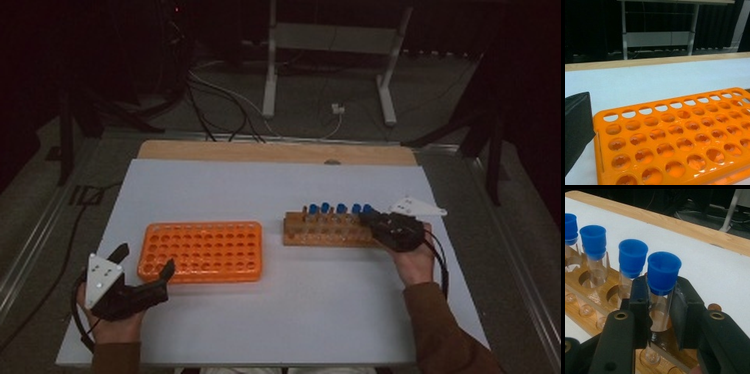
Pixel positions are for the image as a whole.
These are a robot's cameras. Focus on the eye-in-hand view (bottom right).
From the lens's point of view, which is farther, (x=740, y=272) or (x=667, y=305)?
(x=740, y=272)

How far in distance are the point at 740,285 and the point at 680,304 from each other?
205 millimetres

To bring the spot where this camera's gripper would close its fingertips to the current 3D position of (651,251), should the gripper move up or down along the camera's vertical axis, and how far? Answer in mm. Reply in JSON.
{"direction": "up", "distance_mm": 60}

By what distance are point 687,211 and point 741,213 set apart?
22.90 inches

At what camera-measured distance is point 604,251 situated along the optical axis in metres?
0.111

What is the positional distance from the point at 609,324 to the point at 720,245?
34.6 centimetres

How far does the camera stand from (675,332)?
8.5cm

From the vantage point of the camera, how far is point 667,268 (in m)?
0.072

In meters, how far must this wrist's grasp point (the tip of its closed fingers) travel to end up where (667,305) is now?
0.032

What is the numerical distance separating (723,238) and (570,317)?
1.120 feet

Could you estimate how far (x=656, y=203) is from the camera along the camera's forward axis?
5.018 ft

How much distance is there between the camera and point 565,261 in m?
0.146

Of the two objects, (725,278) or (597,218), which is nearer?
(725,278)

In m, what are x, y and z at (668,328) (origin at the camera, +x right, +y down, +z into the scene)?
(0.006, 0.025, 0.088)

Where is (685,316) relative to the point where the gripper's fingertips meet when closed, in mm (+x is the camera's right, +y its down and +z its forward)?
(13, 9, -38)

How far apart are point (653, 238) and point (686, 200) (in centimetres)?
195.7

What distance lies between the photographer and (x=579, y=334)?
0.184 meters

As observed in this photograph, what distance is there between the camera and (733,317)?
213mm

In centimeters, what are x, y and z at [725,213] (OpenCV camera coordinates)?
(76.0, -76.8, 194.7)

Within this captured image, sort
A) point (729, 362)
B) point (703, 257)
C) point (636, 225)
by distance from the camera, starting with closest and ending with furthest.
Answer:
point (729, 362), point (703, 257), point (636, 225)

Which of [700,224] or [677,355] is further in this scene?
[700,224]

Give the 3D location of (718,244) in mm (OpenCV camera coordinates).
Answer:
(128, -77, 364)

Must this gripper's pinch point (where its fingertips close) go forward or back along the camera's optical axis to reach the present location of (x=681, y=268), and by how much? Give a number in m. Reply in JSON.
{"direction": "forward", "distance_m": 0.160}

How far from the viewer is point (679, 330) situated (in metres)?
0.080

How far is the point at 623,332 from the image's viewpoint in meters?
0.059

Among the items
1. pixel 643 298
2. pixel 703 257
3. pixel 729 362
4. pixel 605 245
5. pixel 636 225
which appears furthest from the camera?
pixel 636 225

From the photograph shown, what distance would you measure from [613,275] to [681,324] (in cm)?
7.5
